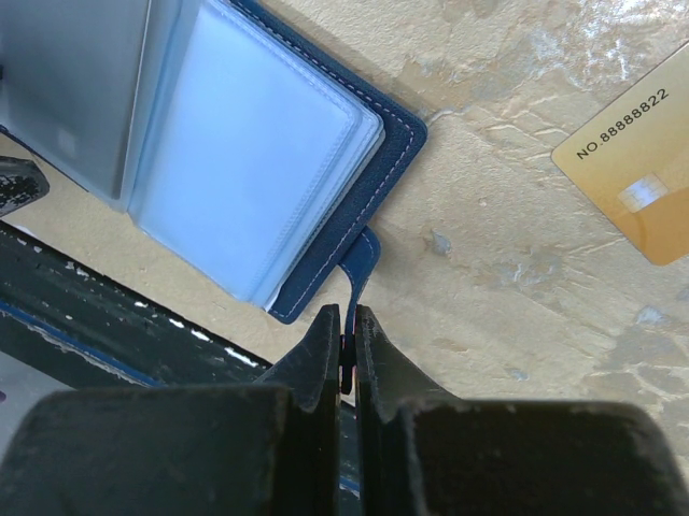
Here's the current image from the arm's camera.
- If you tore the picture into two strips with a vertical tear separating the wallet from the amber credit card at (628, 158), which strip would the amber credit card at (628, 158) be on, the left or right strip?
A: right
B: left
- A
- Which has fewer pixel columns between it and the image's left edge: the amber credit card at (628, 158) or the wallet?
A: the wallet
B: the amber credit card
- A
